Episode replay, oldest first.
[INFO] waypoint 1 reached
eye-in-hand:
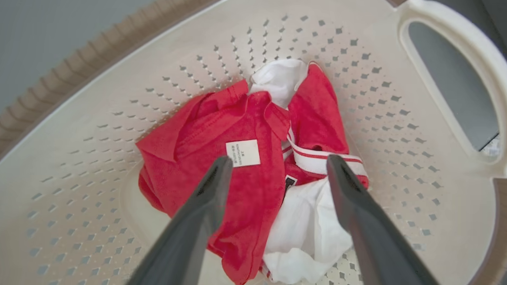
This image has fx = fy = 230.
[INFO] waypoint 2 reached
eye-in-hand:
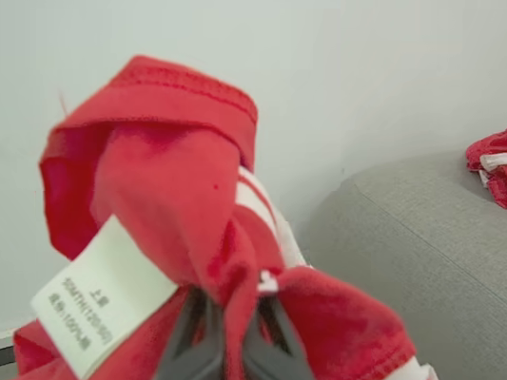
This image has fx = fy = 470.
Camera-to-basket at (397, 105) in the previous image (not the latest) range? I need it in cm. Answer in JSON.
{"result_cm": 15.3}

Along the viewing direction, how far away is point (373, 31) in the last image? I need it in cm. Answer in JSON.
{"result_cm": 72.1}

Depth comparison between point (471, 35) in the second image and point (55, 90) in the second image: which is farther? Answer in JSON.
{"result": "point (471, 35) in the second image"}

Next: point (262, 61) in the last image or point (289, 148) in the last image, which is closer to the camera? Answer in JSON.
{"result": "point (262, 61) in the last image"}

